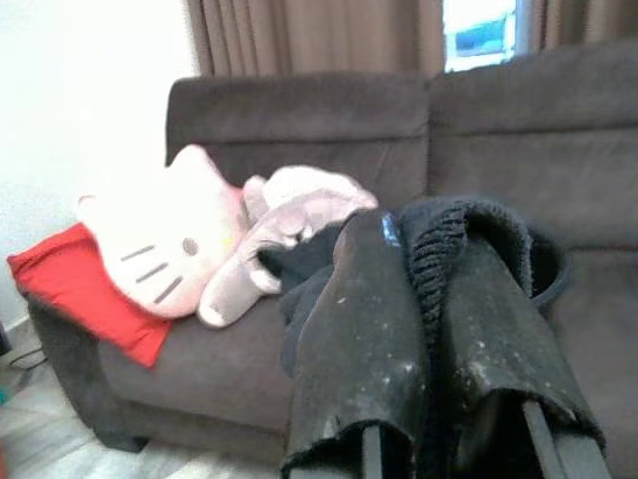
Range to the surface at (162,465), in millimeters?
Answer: The camera is 1140 mm from the surface at (162,465).
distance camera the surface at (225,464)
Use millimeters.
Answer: It's 1118 mm away.
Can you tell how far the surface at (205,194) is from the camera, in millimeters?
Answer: 1028 mm from the camera.
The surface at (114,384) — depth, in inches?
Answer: Close to 40.2 in.
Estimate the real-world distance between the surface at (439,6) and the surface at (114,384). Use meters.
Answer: That's roughly 1.315 m.
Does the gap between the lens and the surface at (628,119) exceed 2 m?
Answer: Nope
